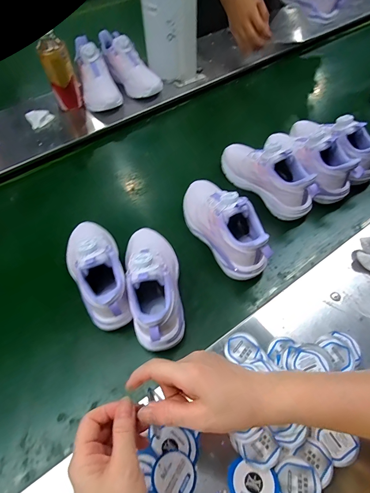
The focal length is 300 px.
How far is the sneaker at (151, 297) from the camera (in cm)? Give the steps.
Opposite edges: (147, 228), (161, 351)
True span across the view ≈ 19.5 cm
Apparent span = √((161 - 147)² + (351 - 228)²) = 124 px
Distance = focal length × true span / apparent span = 300 × 19.5 / 124 = 47.2 cm
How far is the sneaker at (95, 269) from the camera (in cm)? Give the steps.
Opposite edges: (83, 221), (111, 331)
True span across the view ≈ 18.3 cm
Apparent span = √((111 - 83)² + (331 - 221)²) = 114 px
Distance = focal length × true span / apparent span = 300 × 18.3 / 114 = 48.2 cm
